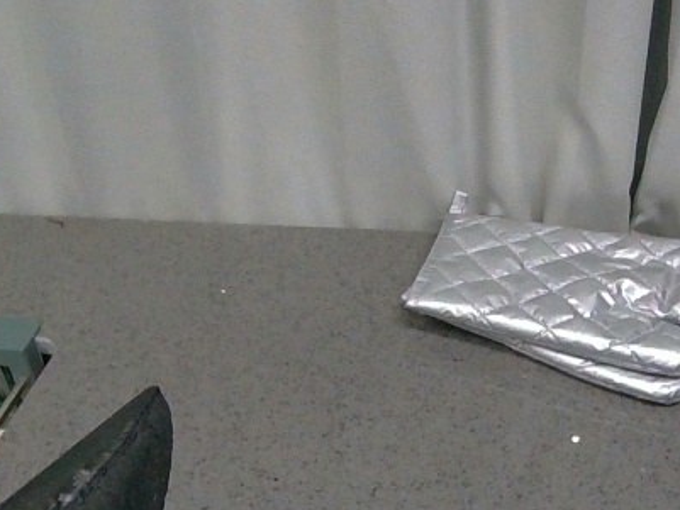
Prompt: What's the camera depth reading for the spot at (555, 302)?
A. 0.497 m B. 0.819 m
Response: A

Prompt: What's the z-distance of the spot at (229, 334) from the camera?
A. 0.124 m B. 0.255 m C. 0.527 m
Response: C

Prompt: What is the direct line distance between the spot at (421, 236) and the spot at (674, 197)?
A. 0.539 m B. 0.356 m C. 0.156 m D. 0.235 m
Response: D

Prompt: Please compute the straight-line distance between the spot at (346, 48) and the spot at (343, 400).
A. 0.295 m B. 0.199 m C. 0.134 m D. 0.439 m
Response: A

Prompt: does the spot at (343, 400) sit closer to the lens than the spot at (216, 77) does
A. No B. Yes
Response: B

